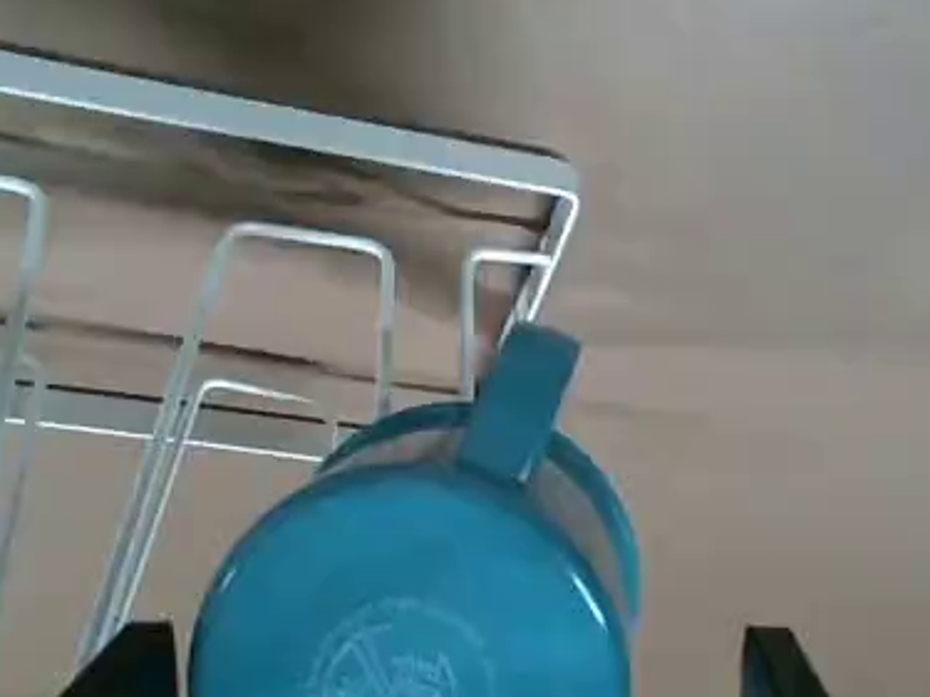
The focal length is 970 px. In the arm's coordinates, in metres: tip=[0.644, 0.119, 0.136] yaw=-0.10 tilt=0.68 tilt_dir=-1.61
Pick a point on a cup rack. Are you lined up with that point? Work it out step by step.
Cup rack: at (50, 412)
Spot straight below the gripper: (464, 640)
Gap right in the picture: about -0.139 m
Gap up in the picture: about -0.095 m (measured parallel to the ground, though from here the point appears above the landing spot)
Picture right, in the arm's axes = (cos(yaw), sin(yaw)) = (cos(-0.10), sin(-0.10)) = (0.995, -0.100)
Picture up, in the arm's axes = (-sin(yaw), cos(yaw)) = (0.100, 0.995)
Move = gap right * picture right + gap up * picture up = -0.139 * (0.995, -0.100) + (-0.095) * (0.100, 0.995) = (-0.148, -0.081) m
New position = tip + move = (0.644, 0.119) + (-0.148, -0.081) = (0.496, 0.038) m
Length of the move = sqrt((-0.148)^2 + (-0.081)^2) = 0.169 m
Lined up (within 0.02 m)? 0.169 >= 0.02, so no
